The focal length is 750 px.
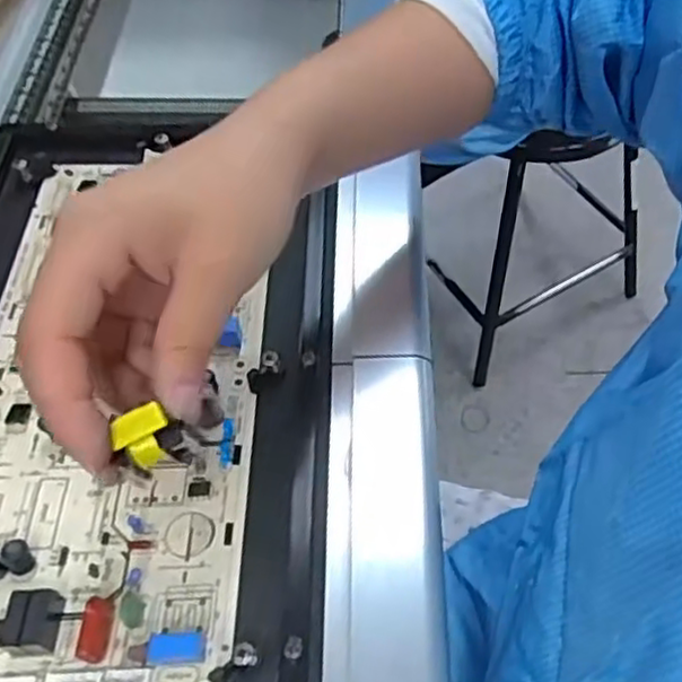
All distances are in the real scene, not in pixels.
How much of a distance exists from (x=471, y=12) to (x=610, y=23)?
62mm

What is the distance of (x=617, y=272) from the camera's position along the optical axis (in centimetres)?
125.6

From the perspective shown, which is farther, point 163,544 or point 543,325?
point 543,325

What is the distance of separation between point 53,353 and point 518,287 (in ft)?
4.049

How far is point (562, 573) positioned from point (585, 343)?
3.374 ft

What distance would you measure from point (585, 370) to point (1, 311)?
100.8 centimetres

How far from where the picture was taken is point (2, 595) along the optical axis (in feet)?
1.070

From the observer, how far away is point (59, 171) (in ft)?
1.505

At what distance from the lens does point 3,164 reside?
1.508ft

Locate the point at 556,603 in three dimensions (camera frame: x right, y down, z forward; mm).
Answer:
(85, 102, 284)

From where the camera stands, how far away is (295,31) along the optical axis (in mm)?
729

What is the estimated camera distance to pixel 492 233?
4.224 feet

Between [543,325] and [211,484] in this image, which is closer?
[211,484]

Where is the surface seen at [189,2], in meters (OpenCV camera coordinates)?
(-0.139, -0.325, 0.742)

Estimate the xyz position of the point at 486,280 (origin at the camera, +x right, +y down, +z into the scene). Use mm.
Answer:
(268, -110, 1323)

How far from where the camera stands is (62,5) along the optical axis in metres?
0.561

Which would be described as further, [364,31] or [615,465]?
[364,31]

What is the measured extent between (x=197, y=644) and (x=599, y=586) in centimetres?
15.8

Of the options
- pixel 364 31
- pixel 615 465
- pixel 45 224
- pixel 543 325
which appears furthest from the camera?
pixel 543 325

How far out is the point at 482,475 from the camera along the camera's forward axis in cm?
111.2

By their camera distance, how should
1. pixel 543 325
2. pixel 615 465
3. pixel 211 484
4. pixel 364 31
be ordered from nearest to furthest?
pixel 615 465
pixel 364 31
pixel 211 484
pixel 543 325

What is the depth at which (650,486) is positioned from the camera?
23.1 centimetres

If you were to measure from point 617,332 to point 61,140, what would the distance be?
101.9cm
